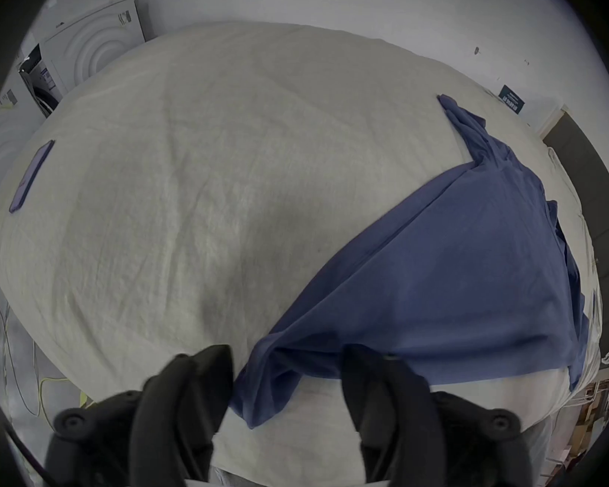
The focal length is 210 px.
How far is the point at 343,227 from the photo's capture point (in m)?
0.162

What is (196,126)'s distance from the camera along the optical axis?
192 millimetres

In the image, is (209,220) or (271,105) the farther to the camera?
(271,105)

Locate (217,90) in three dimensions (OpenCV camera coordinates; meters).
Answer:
(-0.114, -0.212, 0.224)

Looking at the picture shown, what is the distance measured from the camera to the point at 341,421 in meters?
0.109

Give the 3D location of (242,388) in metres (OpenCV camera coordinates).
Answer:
(-0.039, 0.096, 0.114)

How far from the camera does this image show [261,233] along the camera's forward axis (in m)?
0.152

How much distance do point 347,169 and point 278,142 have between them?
2.78 inches

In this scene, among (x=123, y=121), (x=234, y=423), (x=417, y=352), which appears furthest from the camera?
(x=123, y=121)

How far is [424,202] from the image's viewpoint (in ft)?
0.656

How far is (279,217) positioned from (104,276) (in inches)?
6.27

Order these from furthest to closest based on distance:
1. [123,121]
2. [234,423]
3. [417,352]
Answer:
[123,121] > [417,352] > [234,423]

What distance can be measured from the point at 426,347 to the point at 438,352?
0.057ft

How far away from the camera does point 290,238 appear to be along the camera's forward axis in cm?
15.3

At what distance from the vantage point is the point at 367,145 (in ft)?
0.667

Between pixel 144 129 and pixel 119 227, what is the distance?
0.142 meters

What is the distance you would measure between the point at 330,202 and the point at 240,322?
0.114 metres

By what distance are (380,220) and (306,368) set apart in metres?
0.129

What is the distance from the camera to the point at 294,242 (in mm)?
152

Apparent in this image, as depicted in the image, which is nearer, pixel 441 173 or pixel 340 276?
pixel 340 276

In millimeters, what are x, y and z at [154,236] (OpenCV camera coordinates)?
(-119, -7, 140)

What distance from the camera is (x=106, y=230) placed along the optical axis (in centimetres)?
13.5

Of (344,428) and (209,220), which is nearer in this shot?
(344,428)
